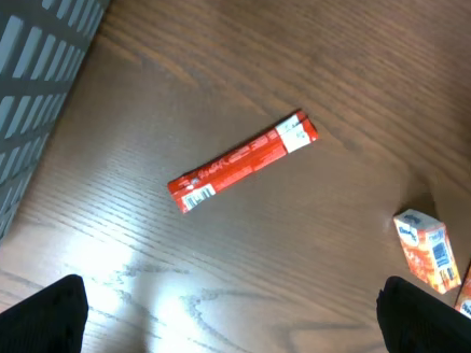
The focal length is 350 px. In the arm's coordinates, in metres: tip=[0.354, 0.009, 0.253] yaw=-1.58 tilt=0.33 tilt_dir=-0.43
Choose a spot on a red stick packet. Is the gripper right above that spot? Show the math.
Red stick packet: pixel (293, 133)
Going straight down, the gripper lands at: (192, 164)
Gap right in the image ≈ 0.102 m
Gap up in the image ≈ 0.032 m
Image right, in the arm's axes = (cos(yaw), sin(yaw)) = (cos(-1.58), sin(-1.58)) = (-0.009, -1.000)
Image up, in the arm's axes = (-sin(yaw), cos(yaw)) = (1.000, -0.009)
Move = gap right * image right + gap up * image up = 0.102 * (-0.009, -1.000) + 0.032 * (1.000, -0.009) = (0.031, -0.102) m
New position = tip + move = (0.354, 0.009) + (0.031, -0.102) = (0.385, -0.093) m
Length of the move = sqrt(0.031^2 + (-0.102)^2) = 0.107 m
Lined up (within 0.02 m)? 0.107 >= 0.02, so no
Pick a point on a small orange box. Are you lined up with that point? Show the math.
Small orange box: pixel (423, 231)
Going straight down, the gripper lands at: (192, 164)
Gap right in the image ≈ 0.223 m
Gap up in the image ≈ -0.061 m
Image right, in the arm's axes = (cos(yaw), sin(yaw)) = (cos(-1.58), sin(-1.58)) = (-0.009, -1.000)
Image up, in the arm's axes = (-sin(yaw), cos(yaw)) = (1.000, -0.009)
Move = gap right * image right + gap up * image up = 0.223 * (-0.009, -1.000) + (-0.061) * (1.000, -0.009) = (-0.063, -0.222) m
New position = tip + move = (0.354, 0.009) + (-0.063, -0.222) = (0.291, -0.213) m
Length of the move = sqrt((-0.063)^2 + (-0.222)^2) = 0.231 m
Lined up (within 0.02 m)? 0.231 >= 0.02, so no
